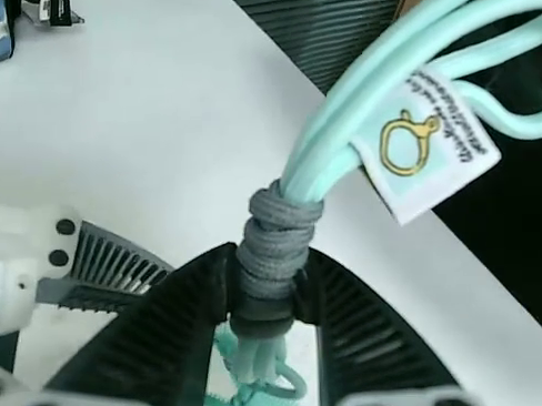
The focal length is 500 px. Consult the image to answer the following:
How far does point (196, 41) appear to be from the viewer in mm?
617

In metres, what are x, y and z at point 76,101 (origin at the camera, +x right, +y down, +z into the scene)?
(-0.197, -0.103, 0.510)

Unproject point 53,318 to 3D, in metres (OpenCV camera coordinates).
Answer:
(-0.161, 0.086, 0.383)

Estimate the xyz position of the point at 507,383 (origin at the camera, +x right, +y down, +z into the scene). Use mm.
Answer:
(212, 162, 455)

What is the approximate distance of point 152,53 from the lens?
583mm

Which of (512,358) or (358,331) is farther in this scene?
(512,358)

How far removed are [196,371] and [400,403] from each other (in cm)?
3.9

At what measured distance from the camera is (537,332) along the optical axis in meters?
0.50

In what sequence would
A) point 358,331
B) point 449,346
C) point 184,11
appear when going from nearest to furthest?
1. point 358,331
2. point 449,346
3. point 184,11

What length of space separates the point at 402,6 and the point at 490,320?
1.05m

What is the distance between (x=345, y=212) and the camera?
51.9cm

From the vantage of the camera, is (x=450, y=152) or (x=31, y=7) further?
(x=31, y=7)

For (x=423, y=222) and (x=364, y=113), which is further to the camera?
(x=423, y=222)

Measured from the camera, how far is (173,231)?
0.45m

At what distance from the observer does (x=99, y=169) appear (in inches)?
18.50

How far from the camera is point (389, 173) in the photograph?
4.84 inches

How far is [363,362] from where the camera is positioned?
92 millimetres

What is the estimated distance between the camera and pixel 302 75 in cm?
63.2

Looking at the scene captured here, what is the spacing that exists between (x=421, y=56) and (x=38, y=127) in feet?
1.47

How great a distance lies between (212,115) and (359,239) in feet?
0.68

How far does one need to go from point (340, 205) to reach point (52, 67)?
0.34 m

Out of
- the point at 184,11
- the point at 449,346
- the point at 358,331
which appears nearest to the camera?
the point at 358,331

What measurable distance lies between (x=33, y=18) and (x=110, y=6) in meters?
0.11
